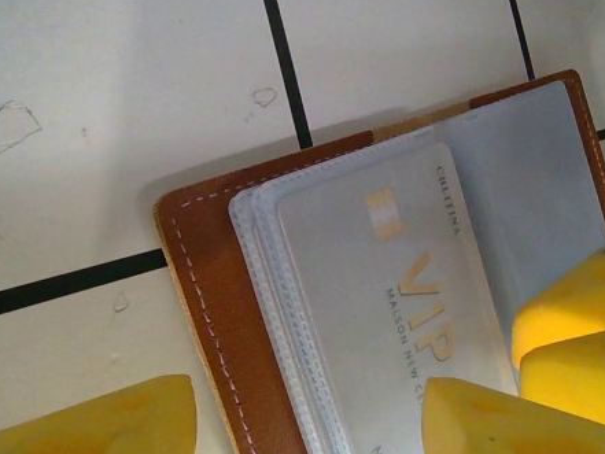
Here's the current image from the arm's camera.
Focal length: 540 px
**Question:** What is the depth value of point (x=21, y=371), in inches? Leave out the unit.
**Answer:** 3.7

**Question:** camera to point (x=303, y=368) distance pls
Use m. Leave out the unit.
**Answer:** 0.112

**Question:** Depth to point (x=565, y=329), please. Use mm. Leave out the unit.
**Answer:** 127

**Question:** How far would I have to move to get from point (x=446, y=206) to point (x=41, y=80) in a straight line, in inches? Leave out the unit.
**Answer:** 3.7

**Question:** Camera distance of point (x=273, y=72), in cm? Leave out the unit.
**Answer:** 12.9

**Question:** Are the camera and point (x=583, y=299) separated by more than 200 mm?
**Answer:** no

